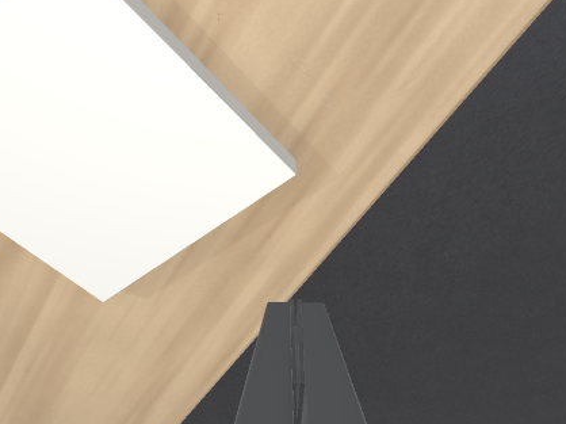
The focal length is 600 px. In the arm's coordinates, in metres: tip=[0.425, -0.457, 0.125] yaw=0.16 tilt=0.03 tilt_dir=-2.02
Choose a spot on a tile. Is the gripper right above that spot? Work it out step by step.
Tile: pixel (83, 126)
Going straight down, the gripper lands at: (292, 122)
Offset right in the picture ≈ -0.052 m
Offset up in the picture ≈ 0.000 m
Picture right, in the arm's axes = (cos(yaw), sin(yaw)) = (cos(0.16), sin(0.16)) = (0.987, 0.159)
Picture up, in the arm's axes = (-sin(yaw), cos(yaw)) = (-0.159, 0.987)
Move = offset right * picture right + offset up * picture up = -0.052 * (0.987, 0.159) + 0.000 * (-0.159, 0.987) = (-0.051, -0.008) m
New position = tip + move = (0.425, -0.457) + (-0.051, -0.008) = (0.374, -0.465) m
Length of the move = sqrt((-0.051)^2 + (-0.008)^2) = 0.052 m
Lined up (within 0.02 m)? 0.052 >= 0.02, so no
